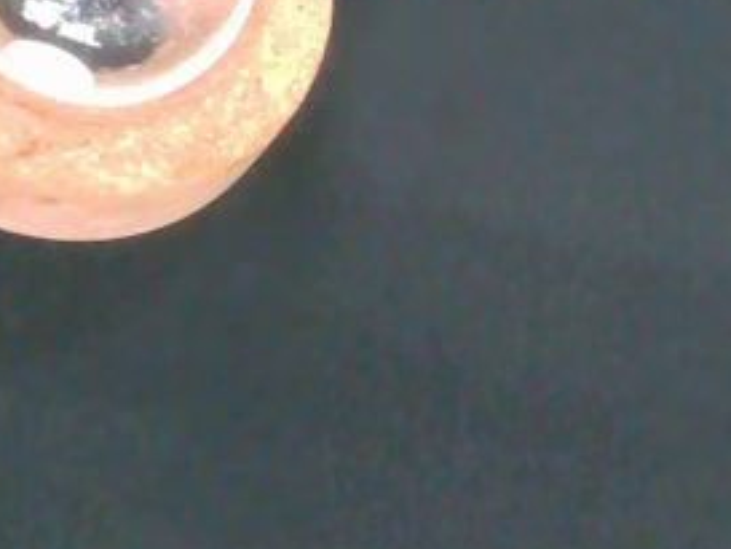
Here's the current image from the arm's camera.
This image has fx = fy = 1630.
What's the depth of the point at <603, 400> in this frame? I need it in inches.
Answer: That's 12.2 inches.
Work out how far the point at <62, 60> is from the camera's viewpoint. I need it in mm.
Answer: It's 253 millimeters away.
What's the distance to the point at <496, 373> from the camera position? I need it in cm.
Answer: Its depth is about 30.3 centimeters.
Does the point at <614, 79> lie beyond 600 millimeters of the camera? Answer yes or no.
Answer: no
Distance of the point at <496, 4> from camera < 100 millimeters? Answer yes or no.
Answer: no
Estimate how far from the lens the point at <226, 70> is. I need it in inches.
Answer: Estimated at 10.4 inches.
